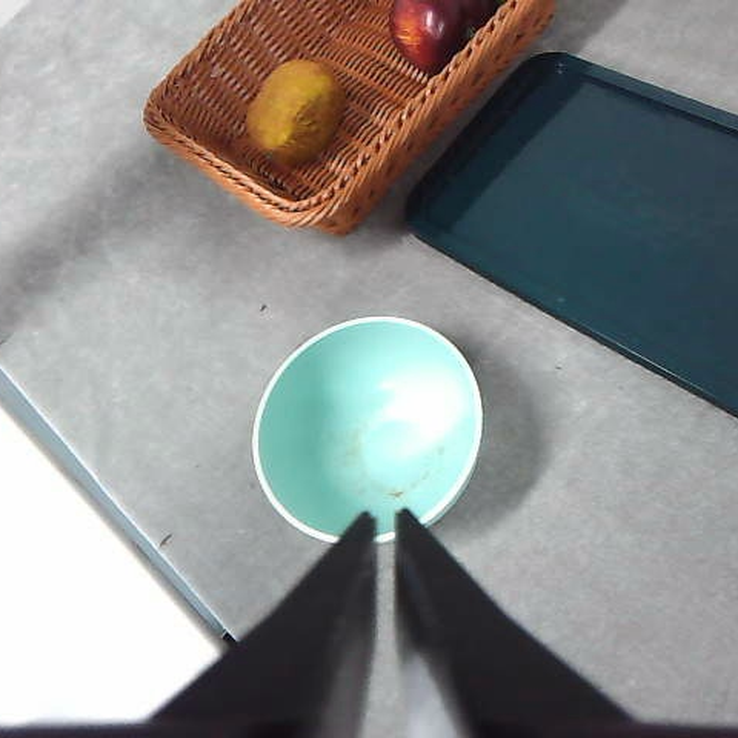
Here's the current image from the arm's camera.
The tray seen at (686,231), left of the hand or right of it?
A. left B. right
B
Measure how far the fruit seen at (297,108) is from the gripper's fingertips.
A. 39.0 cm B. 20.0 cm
A
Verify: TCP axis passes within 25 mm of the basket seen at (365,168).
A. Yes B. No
B
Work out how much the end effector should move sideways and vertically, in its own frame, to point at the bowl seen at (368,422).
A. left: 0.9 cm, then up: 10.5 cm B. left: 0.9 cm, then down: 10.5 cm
B
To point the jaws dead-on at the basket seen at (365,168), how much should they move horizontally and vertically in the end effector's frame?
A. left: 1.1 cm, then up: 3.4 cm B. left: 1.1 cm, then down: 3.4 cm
A
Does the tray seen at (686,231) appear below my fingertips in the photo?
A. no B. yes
A
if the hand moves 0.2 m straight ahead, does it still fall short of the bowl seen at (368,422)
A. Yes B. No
A
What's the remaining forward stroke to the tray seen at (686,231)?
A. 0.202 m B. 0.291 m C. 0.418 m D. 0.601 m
B
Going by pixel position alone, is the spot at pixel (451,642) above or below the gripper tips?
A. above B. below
B
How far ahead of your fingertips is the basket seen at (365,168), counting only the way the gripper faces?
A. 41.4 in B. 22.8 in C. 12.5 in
C
